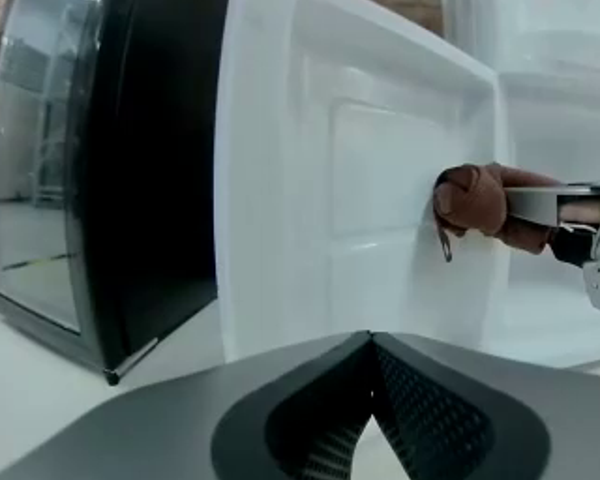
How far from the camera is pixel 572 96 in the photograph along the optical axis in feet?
0.711

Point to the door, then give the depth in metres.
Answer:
[336, 167], 0.202 metres

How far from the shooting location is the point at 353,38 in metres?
0.166

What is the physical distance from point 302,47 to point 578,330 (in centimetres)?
54.7

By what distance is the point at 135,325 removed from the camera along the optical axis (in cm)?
40.9

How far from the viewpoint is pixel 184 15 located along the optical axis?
1.358ft

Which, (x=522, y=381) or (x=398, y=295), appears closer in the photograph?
(x=522, y=381)

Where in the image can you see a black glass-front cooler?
(111, 90)

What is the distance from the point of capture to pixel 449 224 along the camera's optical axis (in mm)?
256

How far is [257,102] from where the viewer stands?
13.9cm

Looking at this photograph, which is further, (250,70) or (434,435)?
(250,70)

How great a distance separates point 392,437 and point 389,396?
0.020 metres

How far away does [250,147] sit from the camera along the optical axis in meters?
0.144

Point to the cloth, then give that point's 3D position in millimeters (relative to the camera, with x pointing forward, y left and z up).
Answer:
[473, 199], at (221, -155, 33)

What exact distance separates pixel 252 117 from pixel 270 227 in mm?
60

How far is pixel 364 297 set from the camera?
0.779 feet

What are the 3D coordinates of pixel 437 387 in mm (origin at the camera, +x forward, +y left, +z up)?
(70, -36, -43)

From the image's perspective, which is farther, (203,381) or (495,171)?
(495,171)

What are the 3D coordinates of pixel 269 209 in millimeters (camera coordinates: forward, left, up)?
(157, 17, 17)

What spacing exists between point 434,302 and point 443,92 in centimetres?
22.8
